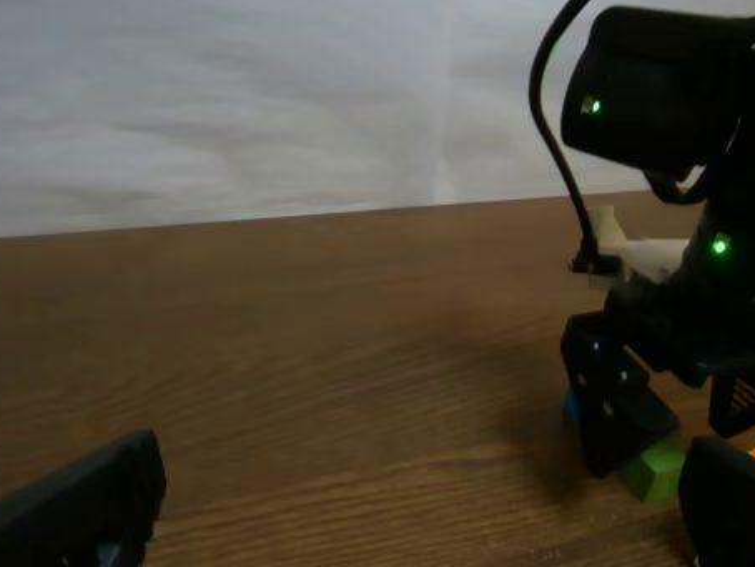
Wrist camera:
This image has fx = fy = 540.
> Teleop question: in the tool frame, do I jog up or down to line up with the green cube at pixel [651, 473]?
You'd move down.
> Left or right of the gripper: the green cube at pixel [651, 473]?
That's right.
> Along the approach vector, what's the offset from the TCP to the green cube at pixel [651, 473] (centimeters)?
About 15.9 centimeters along the axis.
